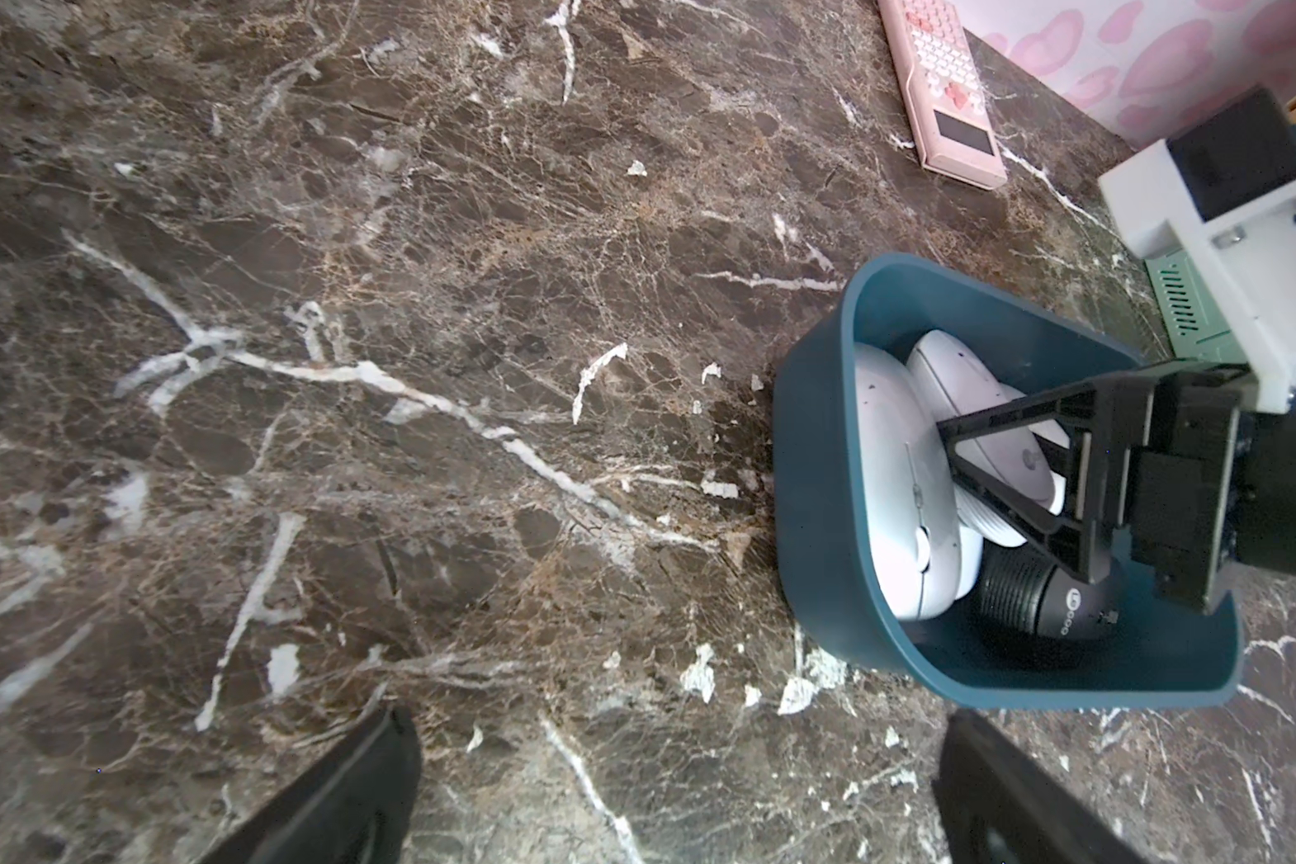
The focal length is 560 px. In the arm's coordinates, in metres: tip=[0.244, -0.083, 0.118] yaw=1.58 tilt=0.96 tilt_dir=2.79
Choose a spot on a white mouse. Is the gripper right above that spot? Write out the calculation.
White mouse: at (909, 488)
Going straight down, the gripper lands at: (533, 709)
Offset right in the picture: about 0.129 m
Offset up in the picture: about 0.072 m
Picture right, in the arm's axes = (cos(yaw), sin(yaw)) = (cos(1.58), sin(1.58)) = (-0.009, 1.000)
Picture up, in the arm's axes = (-sin(yaw), cos(yaw)) = (-1.000, -0.009)
Move = offset right * picture right + offset up * picture up = 0.129 * (-0.009, 1.000) + 0.072 * (-1.000, -0.009) = (-0.073, 0.128) m
Target = tip + move = (0.244, -0.083) + (-0.073, 0.128) = (0.171, 0.045) m
Distance to move = sqrt((-0.073)^2 + 0.128^2) = 0.147 m
Lined up (within 0.02 m)? 0.147 >= 0.02, so no
